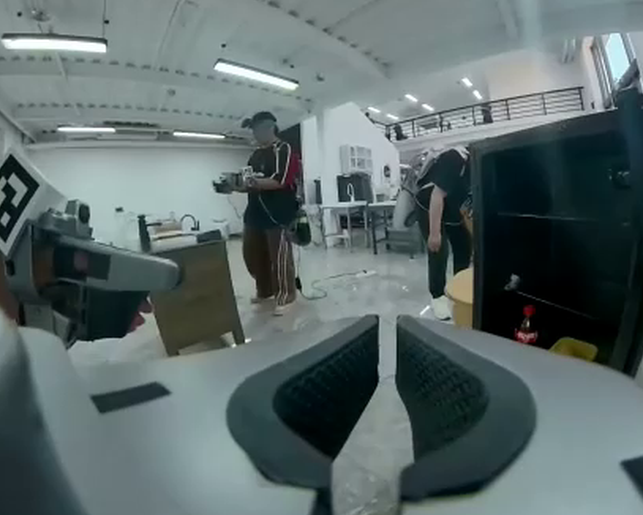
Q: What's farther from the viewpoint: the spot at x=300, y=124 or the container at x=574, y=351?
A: the spot at x=300, y=124
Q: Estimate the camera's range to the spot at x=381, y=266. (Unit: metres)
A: ~3.02 meters
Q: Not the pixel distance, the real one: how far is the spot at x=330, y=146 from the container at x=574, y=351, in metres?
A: ~4.62 meters
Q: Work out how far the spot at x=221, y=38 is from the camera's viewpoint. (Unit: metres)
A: ~2.15 meters
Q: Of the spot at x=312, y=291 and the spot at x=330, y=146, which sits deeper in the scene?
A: the spot at x=330, y=146
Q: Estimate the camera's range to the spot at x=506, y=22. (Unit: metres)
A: ~1.25 meters
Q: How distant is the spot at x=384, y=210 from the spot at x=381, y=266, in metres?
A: ~1.11 meters
